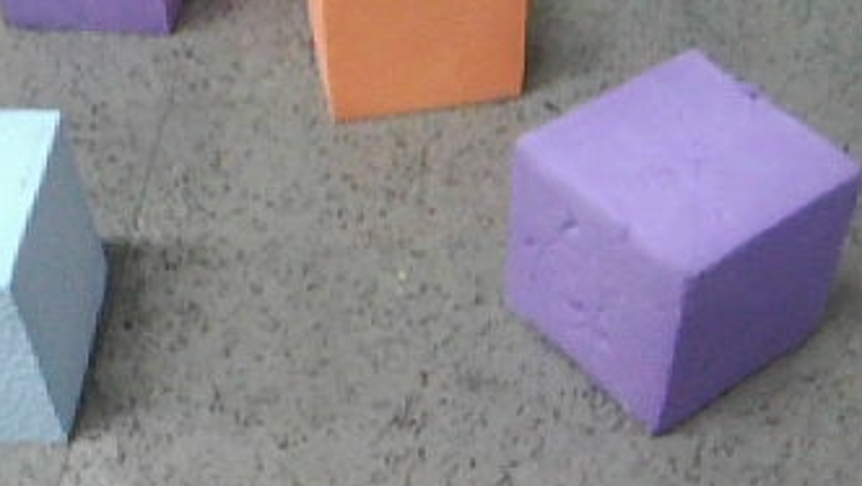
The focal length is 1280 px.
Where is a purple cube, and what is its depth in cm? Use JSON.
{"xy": [678, 211], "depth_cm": 28.5}
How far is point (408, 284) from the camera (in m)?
0.356
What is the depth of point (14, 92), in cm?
42.0
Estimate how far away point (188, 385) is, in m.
0.336
